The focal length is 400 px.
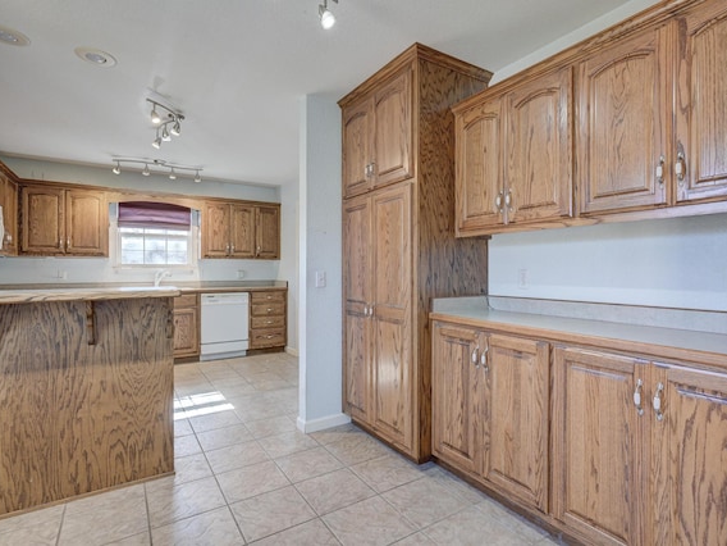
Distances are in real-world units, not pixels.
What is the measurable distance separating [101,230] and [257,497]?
4331 mm

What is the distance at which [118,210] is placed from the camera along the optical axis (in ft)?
17.3

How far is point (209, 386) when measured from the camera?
167 inches

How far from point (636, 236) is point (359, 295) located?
1753 millimetres

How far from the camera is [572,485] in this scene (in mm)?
1635

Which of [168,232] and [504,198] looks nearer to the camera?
[504,198]

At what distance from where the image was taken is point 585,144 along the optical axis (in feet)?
5.83

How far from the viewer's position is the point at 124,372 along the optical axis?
7.69ft

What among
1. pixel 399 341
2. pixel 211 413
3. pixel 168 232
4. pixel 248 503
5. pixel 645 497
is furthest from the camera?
pixel 168 232

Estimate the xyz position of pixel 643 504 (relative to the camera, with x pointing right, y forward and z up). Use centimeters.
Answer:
(101, 140, -84)

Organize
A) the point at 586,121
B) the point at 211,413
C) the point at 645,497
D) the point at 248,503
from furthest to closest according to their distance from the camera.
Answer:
the point at 211,413, the point at 248,503, the point at 586,121, the point at 645,497

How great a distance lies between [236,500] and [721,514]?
2078 mm

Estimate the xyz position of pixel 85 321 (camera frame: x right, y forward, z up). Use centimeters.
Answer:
(-154, 225, -27)

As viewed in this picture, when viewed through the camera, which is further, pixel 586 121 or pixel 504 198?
pixel 504 198

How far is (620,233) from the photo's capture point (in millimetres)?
1976

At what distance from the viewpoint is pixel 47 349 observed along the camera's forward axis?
218 cm

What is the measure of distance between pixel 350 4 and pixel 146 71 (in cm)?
152

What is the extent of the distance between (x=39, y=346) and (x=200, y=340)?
322 cm

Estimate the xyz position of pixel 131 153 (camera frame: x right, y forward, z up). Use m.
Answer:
(-2.58, 4.52, 1.34)

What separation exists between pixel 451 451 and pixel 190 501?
1438 mm

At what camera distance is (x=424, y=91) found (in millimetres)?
2406

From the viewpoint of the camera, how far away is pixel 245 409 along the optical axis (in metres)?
3.53

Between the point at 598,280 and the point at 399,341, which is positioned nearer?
the point at 598,280
